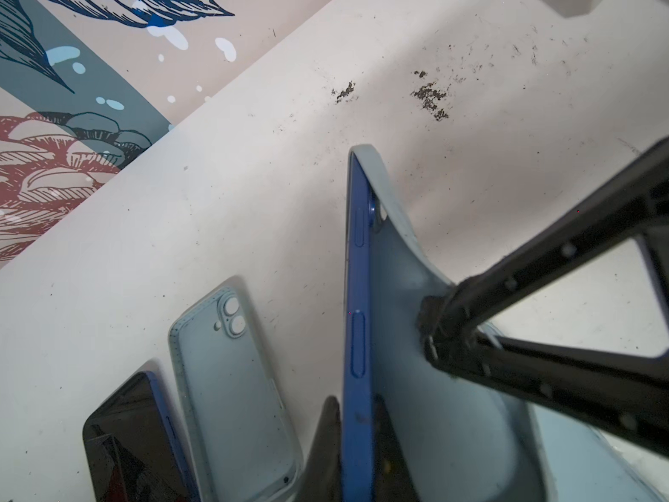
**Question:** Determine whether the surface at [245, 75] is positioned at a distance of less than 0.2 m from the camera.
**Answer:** No

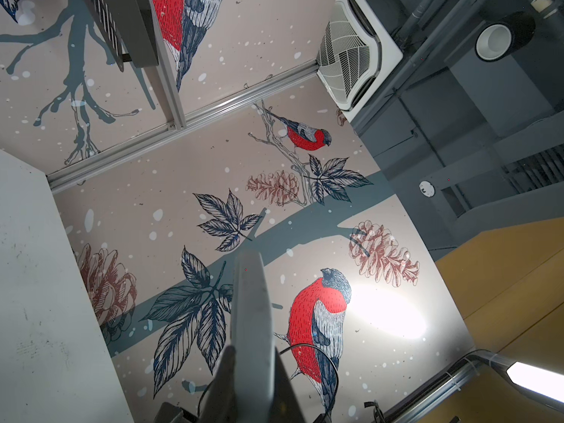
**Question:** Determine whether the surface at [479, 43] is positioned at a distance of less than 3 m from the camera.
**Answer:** Yes

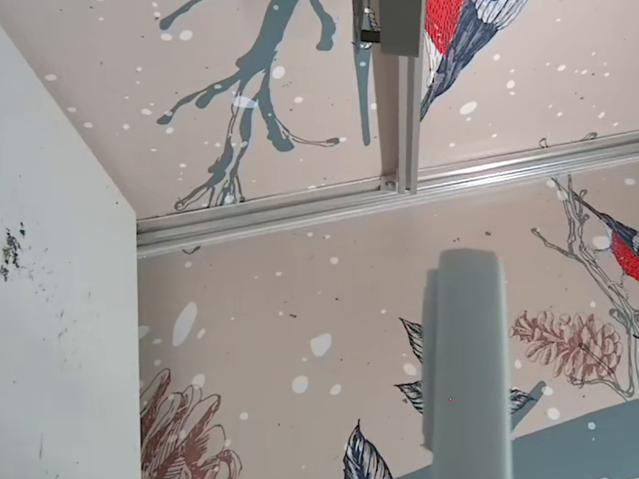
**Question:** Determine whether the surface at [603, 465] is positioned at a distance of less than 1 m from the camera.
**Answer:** Yes

